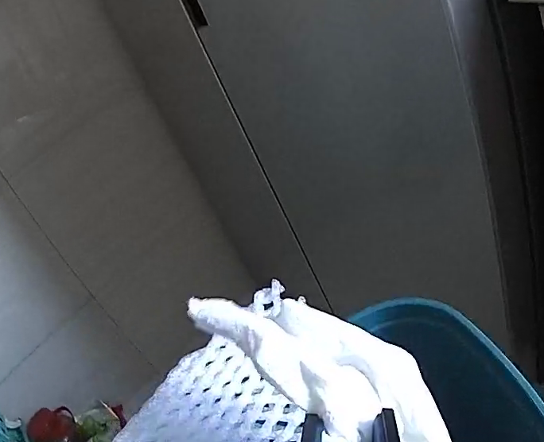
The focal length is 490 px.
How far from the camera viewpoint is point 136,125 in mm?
1227

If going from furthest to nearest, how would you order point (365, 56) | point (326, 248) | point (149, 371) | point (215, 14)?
point (149, 371) → point (326, 248) → point (215, 14) → point (365, 56)

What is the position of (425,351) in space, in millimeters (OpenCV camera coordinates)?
(95, 80, 285)

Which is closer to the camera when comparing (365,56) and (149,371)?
(365,56)

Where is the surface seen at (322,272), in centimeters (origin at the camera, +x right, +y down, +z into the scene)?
(11.0, 11.2, 105.6)

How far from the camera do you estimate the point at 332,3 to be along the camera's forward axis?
53.3 cm

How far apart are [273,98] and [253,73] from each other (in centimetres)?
5.5

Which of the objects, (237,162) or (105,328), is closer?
(237,162)

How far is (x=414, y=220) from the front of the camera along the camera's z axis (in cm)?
67.1

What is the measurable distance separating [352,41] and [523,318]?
1.522 ft

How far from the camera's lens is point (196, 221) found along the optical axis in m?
1.39

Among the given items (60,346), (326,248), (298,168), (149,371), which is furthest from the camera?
(149,371)

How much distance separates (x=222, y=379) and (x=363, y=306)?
2.769 feet

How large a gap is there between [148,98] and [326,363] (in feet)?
3.92

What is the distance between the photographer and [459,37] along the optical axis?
43.4 centimetres

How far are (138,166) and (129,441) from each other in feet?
3.79

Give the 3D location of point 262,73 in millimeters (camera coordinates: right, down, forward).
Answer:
(-20, -234, 749)

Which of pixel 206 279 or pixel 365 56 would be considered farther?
pixel 206 279

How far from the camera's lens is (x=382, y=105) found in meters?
0.58

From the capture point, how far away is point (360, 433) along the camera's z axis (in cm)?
11.7

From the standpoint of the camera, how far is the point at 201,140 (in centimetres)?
112.7

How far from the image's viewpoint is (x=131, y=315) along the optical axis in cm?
134.0

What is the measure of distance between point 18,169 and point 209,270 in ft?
2.08
